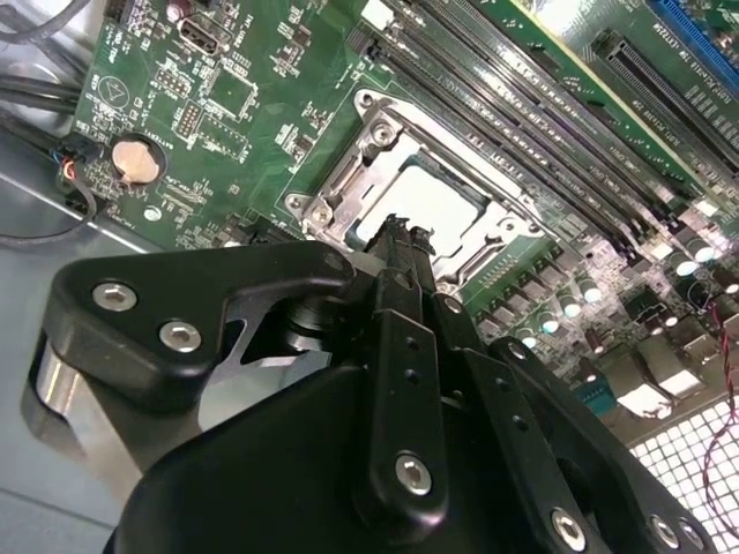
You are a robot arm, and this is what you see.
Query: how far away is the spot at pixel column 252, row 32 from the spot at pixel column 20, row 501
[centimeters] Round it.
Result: 17
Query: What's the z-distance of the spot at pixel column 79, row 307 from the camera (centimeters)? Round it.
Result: 7
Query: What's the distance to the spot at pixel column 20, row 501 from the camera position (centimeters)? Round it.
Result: 13
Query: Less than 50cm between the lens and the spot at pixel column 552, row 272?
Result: yes
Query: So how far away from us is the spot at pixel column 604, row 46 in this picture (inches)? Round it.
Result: 6
